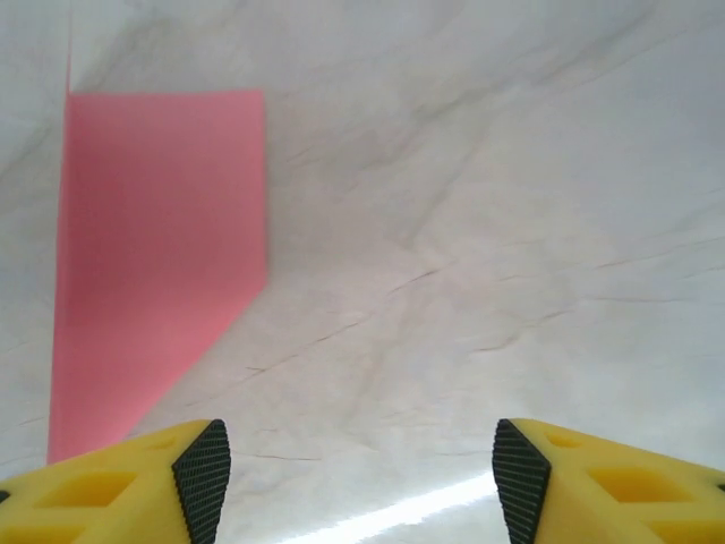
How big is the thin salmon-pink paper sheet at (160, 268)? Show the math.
Physical size ~ 14.9 cm
Endpoints: (155, 402), (168, 96)
Apparent size = sqrt((168 - 155)**2 + (402 - 96)**2) = 306 px
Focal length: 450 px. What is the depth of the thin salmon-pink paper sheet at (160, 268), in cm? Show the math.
Distance from the camera = focal length * physical size / apparent size = 450 * 14.9 / 306 = 21.9 cm
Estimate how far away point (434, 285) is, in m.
0.23
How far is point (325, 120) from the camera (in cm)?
22.6
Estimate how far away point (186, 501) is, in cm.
7.3
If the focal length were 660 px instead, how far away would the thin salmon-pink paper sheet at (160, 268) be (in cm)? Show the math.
Distance from the camera = focal length * physical size / apparent size = 660 * 14.9 / 306 = 32.1 cm
